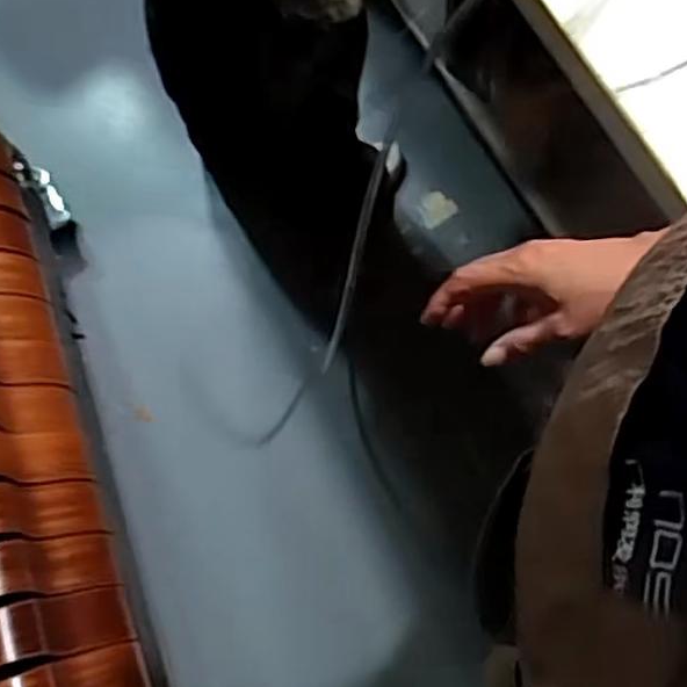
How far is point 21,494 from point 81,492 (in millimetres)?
97

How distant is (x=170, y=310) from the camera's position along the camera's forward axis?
1491mm

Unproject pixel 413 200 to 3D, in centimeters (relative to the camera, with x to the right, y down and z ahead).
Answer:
(13.6, -27.1, 155.7)

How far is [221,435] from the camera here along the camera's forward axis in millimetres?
1434

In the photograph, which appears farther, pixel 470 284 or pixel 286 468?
pixel 286 468

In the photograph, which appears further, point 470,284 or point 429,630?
point 429,630

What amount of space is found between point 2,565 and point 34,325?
0.39 meters

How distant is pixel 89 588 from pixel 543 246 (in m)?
0.85

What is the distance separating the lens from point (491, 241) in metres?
1.56

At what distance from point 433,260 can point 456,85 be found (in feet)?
1.18

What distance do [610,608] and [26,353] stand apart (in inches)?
44.13

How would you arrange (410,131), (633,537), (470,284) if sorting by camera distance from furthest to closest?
1. (410,131)
2. (470,284)
3. (633,537)

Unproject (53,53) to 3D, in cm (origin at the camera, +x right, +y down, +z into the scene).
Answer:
(-58.9, -59.7, 177.4)

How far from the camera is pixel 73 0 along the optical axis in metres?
1.77

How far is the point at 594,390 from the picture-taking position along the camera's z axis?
0.969 ft

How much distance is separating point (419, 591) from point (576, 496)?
118.1cm

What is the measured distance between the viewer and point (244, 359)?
1462 mm

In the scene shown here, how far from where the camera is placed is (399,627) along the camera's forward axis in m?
1.38

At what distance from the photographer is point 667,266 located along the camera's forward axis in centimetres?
30.9

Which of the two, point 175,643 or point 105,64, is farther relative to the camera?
point 105,64

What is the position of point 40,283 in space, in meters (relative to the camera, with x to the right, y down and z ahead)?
(-0.459, -0.092, 1.329)

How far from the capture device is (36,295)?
4.318 feet

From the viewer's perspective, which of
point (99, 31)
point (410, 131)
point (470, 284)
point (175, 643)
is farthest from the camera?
point (99, 31)
